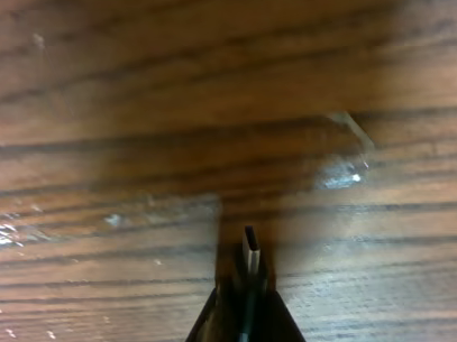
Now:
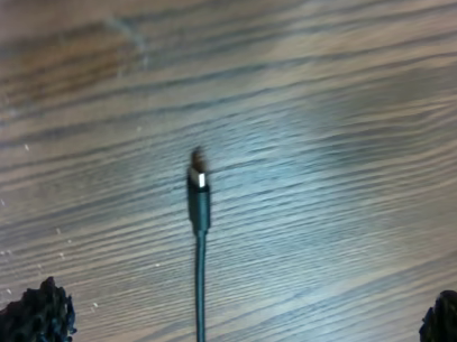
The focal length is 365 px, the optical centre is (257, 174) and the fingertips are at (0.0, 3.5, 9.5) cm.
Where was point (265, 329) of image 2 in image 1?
out of view
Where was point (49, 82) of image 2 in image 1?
[217, 186]
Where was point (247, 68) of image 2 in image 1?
out of view
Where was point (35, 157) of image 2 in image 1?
[164, 275]
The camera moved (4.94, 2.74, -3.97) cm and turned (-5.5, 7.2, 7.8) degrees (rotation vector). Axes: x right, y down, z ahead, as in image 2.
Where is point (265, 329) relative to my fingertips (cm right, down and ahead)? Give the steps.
In image 1: out of view, so can't triangulate
Depth by eye ≈ 21.3 cm
Right of the camera = (x - centre x) · depth / focal length = (265 - 257) · 21.3 / 365 = 0.5 cm
Down from the camera = (y - centre y) · depth / focal length = (329 - 174) · 21.3 / 365 = 9.0 cm
Offset = (right, down, depth) - fingertips = (0.5, 9.0, 21.3) - (0.0, 3.5, 9.5) = (0.5, 5.5, 11.8) cm
Between the fingers? no
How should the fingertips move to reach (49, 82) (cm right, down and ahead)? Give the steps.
In image 1: (217, 186)
Lens distortion: small
With the camera's turn undone = (217, 186) rotated by (5.5, -7.2, -7.8) degrees = (169, 159)
Shift in x = 169 - 49 = 120 px
Pixels from centre = 169 - 257 = -88 px
Depth = (focal length · move right - pixels from centre · move ahead) / shift = (365 · 4.94 - (-88) · (-3.97)) / 120 = (1803.1 - 349.36) / 120 = 1453.74 / 120 = 12.1 cm
Right of the camera = (x - centre x) · depth / focal length = (49 - 257) · 12.1 / 365 = -6.9 cm
Down from the camera = (y - centre y) · depth / focal length = (82 - 174) · 12.1 / 365 = -3.0 cm
Offset = (right, down, depth) - fingertips = (-6.9, -3.0, 12.1) - (0.0, 3.5, 9.5) = (-6.9, -6.5, 2.6) cm
Between the fingers? no
